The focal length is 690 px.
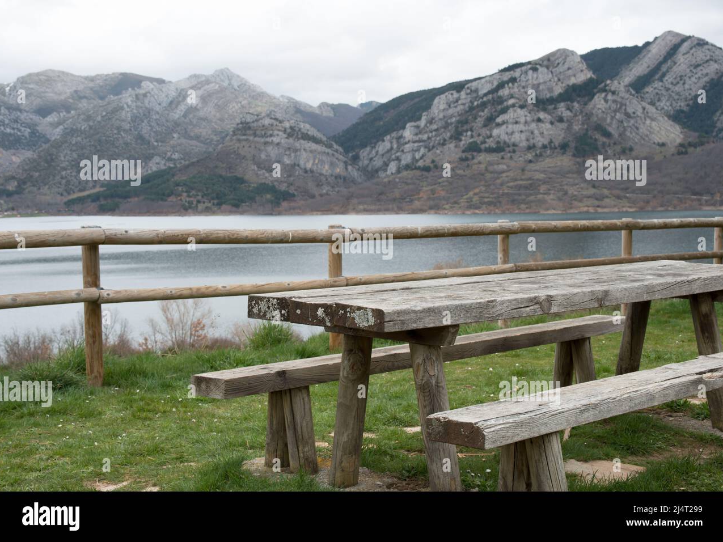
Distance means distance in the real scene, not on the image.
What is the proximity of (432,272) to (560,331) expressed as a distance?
2762 millimetres

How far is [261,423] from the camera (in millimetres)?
4477

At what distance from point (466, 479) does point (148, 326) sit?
13.8 meters

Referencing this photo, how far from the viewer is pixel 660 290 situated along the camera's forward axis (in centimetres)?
362

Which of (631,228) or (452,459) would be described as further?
(631,228)

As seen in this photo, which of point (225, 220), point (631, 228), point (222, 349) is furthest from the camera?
point (225, 220)

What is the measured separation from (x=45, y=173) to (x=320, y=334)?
74918mm

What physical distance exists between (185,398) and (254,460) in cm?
165

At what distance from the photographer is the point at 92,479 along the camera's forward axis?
346cm

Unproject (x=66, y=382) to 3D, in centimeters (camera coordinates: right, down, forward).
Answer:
(-223, 85, 524)

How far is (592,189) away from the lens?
77.6 meters

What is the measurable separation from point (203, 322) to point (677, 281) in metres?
9.29

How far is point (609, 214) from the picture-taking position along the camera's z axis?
69844mm

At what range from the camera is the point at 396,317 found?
249cm

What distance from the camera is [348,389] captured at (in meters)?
3.10

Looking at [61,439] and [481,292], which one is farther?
[61,439]

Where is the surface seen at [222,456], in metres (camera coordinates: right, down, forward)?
(-0.74, 0.98, 3.65)

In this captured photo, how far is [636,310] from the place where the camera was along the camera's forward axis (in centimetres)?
454

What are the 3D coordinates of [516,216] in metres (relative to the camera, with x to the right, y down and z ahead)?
(15.52, -5.41, 69.11)

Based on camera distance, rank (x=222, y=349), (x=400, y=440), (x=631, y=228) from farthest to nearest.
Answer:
(x=631, y=228) → (x=222, y=349) → (x=400, y=440)

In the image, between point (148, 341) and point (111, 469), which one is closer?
point (111, 469)

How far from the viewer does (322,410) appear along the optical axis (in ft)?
15.7
